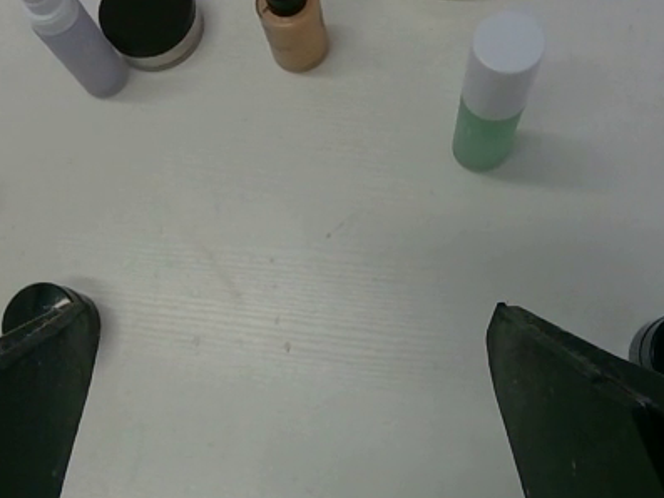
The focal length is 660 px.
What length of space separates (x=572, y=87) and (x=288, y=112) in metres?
0.167

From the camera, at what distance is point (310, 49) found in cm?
38.5

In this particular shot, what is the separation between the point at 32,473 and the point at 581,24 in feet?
1.270

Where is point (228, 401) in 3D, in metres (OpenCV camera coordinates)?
(-0.058, 0.084, 0.364)

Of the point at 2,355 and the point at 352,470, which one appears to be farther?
the point at 352,470

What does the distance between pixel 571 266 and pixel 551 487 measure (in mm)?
266

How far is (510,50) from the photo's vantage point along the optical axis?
271mm

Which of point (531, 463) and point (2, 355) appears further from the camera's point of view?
point (531, 463)

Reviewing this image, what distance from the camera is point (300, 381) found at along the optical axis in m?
0.363

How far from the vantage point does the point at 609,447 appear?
95 mm

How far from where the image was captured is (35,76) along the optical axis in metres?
0.425

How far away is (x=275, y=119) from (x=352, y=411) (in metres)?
0.178

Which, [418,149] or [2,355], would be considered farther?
[418,149]

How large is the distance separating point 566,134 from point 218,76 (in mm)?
212

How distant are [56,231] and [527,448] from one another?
13.58 inches

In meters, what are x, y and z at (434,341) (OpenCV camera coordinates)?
(0.054, 0.050, 0.361)

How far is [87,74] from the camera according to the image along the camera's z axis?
0.389m

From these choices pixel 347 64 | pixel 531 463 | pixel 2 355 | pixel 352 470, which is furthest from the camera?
pixel 347 64

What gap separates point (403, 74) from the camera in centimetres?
39.9

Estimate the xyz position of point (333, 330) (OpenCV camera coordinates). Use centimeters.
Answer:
(0.0, 4.5, 36.8)

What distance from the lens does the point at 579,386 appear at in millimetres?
104

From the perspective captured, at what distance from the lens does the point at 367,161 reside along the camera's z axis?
38.9 cm

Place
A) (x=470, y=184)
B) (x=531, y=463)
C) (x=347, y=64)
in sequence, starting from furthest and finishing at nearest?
(x=347, y=64) > (x=470, y=184) > (x=531, y=463)
